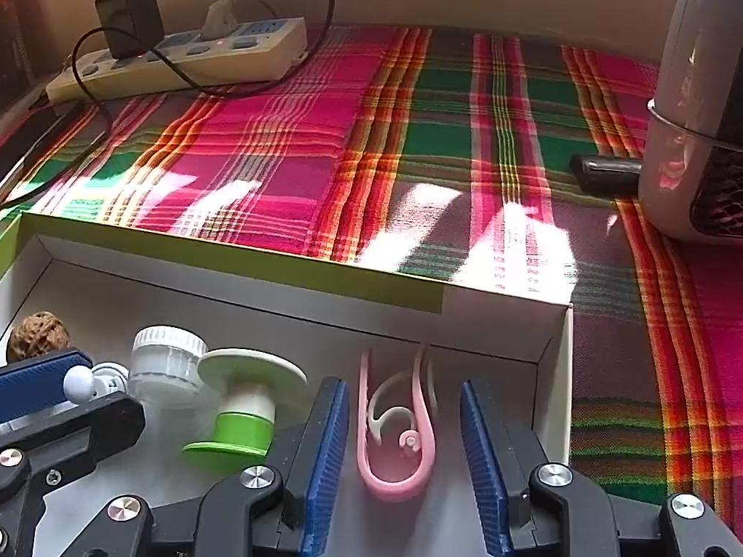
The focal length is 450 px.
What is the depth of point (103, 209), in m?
0.204
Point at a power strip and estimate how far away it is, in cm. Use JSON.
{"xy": [259, 51], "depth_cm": 27.4}
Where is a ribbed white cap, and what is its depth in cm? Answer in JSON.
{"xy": [175, 337], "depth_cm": 12.7}
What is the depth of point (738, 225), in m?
0.160
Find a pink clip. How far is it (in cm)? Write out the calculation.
Location: (401, 475)
Opposite edges: (358, 423), (432, 424)
Size in pixels = sqrt((432 - 358)^2 + (424 - 423)^2) = 74 px
Real size ≈ 2.0 cm
Depth = focal length * real size / size in pixels = 450 * 2.0 / 74 = 12.2 cm
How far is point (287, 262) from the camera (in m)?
0.137
